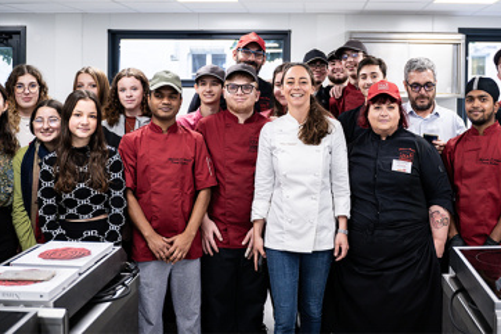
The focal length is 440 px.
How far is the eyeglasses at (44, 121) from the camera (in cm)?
207.8
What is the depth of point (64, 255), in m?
1.277
